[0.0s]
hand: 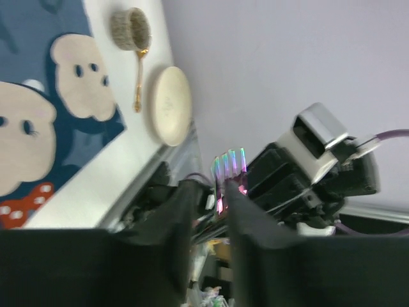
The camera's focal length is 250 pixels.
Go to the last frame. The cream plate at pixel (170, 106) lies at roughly sixty-six centimetres from the camera.
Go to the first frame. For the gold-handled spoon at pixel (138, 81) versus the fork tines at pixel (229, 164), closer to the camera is the fork tines.
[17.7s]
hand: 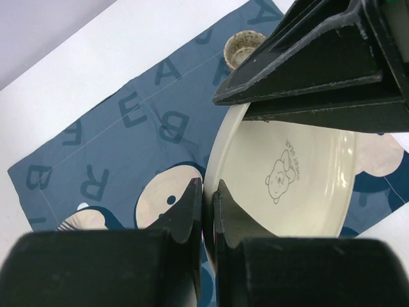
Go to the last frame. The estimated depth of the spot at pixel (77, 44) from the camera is forty-nine centimetres.
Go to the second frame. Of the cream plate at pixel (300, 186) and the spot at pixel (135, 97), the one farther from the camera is the spot at pixel (135, 97).
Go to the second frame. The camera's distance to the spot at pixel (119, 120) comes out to forty-five centimetres.
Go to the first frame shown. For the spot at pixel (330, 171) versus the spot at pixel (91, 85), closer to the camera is the spot at pixel (330, 171).
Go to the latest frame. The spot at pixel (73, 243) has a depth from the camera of three centimetres.
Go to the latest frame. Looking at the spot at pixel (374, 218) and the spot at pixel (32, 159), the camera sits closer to the spot at pixel (374, 218).
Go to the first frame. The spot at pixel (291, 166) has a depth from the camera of twenty-five centimetres.
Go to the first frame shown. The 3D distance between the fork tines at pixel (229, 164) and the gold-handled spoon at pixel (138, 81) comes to forty-four centimetres.
